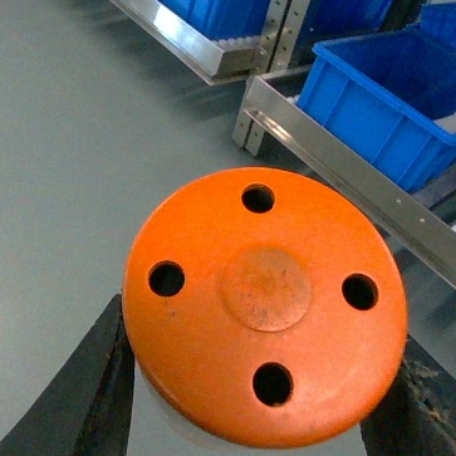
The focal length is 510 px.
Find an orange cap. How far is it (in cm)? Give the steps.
Pixel: (266, 308)
Edges: (123, 308), (405, 308)
Size in the image = 405 − 123 = 282 px
Actual size ≈ 4.0 cm
Distance from the camera = focal length × actual size / size in the image = 510 × 4.0 / 282 = 7.2 cm
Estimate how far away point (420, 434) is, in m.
0.067
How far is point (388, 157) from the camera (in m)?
1.041
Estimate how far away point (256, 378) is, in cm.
6.8
